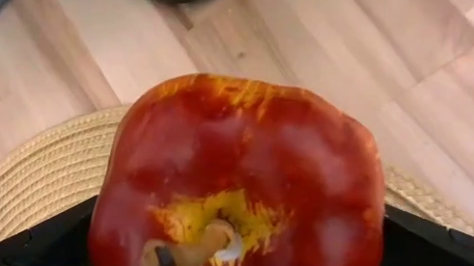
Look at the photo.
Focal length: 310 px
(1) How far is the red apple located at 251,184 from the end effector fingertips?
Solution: 4.8 centimetres
